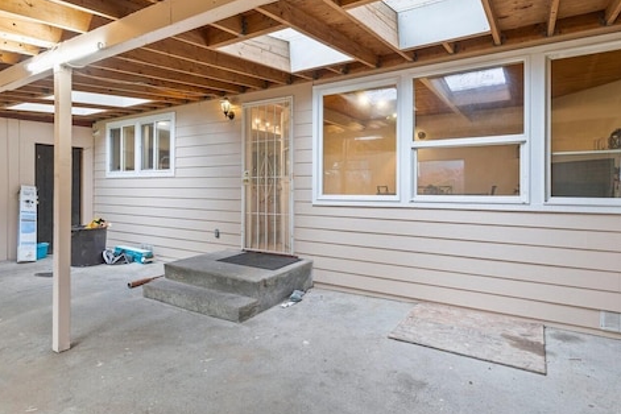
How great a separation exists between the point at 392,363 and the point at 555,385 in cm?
106

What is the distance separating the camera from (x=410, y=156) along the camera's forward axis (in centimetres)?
396

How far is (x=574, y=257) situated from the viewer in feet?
10.6

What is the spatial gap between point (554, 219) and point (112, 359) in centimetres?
392

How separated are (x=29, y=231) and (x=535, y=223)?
305 inches

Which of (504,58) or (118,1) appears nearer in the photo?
(118,1)

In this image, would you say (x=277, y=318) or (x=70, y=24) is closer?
(x=70, y=24)

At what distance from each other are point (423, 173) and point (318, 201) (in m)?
1.36

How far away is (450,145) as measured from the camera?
147 inches

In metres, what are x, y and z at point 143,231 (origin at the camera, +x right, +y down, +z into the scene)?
(-3.07, 0.43, 6.66)

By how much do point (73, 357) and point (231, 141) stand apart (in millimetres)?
3410

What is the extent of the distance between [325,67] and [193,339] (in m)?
3.09

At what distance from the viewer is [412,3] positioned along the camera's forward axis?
316 cm

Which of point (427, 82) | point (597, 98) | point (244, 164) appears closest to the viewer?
point (597, 98)

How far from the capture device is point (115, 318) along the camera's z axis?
370 centimetres

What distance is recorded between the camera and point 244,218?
5.35 m

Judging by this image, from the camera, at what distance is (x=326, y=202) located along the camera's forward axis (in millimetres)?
4565

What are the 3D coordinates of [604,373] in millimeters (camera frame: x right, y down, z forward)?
(2065, 1164, 2590)

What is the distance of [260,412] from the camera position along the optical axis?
222 centimetres

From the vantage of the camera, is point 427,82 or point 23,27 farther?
point 427,82

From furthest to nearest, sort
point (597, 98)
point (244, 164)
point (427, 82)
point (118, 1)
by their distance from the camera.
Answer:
point (244, 164), point (427, 82), point (597, 98), point (118, 1)

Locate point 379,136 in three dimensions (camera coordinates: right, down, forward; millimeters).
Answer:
(822, -851, 4261)

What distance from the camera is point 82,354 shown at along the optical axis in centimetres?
295
